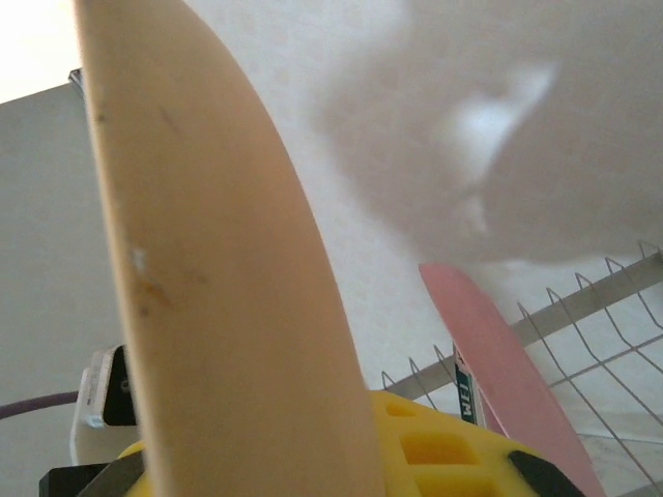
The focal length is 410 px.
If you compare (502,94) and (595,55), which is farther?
(502,94)

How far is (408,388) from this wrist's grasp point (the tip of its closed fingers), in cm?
35.2

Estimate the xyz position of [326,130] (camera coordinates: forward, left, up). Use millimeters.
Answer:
(527, 6, 157)

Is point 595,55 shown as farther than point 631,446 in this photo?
No

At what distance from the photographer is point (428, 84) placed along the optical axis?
42.1 centimetres

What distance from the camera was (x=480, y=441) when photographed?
0.066 meters

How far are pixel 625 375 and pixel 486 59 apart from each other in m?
0.439

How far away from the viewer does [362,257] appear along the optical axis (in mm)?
648

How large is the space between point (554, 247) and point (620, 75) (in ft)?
0.626

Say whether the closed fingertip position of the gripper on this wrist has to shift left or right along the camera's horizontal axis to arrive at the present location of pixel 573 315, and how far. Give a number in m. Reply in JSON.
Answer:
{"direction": "right", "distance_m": 0.229}

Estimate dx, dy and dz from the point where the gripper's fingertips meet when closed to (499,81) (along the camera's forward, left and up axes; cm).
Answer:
(29.1, -16.0, 19.8)

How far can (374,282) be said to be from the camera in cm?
67.0

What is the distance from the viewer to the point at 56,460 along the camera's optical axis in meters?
0.636

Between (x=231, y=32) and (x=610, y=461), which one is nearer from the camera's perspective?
(x=231, y=32)

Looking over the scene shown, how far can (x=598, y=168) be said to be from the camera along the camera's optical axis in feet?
1.276

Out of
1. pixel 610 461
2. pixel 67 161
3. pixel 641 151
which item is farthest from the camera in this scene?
pixel 67 161

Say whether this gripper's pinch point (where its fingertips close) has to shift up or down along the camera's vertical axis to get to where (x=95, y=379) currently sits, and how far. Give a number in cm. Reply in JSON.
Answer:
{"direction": "down", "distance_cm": 3.1}

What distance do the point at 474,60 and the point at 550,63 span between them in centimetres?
6.6

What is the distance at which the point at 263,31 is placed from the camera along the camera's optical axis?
19.07 inches

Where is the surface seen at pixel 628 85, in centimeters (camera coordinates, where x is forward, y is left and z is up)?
(33.9, -24.9, 14.0)

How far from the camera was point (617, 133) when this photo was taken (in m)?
0.363

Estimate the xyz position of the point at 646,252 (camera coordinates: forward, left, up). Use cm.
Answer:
(41.4, -32.4, 0.0)

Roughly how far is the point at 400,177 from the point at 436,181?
47mm

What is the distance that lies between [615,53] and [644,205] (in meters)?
0.148

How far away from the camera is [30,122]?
70.5 centimetres

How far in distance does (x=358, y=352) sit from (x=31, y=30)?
0.871 m

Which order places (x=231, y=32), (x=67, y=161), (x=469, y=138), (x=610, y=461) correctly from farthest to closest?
(x=67, y=161) → (x=610, y=461) → (x=231, y=32) → (x=469, y=138)
